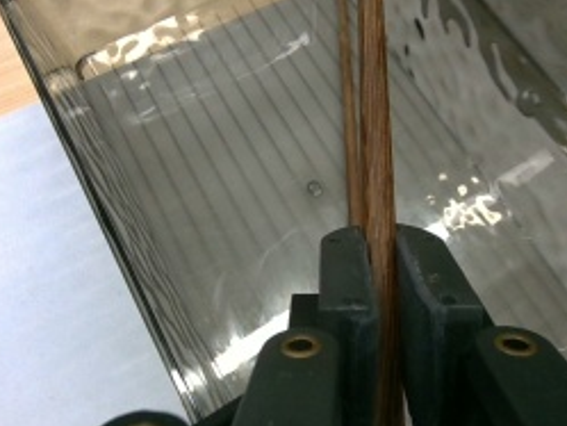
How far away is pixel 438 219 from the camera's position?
222 millimetres

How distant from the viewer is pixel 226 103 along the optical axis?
0.835ft

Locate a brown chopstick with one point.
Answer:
(379, 165)

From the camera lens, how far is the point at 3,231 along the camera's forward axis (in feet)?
0.787

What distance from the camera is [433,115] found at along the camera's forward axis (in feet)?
0.793

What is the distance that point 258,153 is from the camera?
0.242m

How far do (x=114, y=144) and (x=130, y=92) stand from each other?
0.030 meters

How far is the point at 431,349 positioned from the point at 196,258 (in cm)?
16.3

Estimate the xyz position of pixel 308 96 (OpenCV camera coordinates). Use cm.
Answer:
(1.3, -5.8, 25.2)

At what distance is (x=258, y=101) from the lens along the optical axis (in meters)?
0.253

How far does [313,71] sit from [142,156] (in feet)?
0.312

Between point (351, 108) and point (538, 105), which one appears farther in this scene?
point (351, 108)

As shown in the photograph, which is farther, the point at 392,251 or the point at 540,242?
the point at 540,242

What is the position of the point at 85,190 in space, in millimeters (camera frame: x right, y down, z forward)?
(-59, -7, 156)

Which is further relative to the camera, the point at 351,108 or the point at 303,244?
the point at 351,108

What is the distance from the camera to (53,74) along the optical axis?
0.221m

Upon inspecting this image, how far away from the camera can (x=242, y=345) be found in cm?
20.8

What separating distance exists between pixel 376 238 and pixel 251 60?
18.1cm
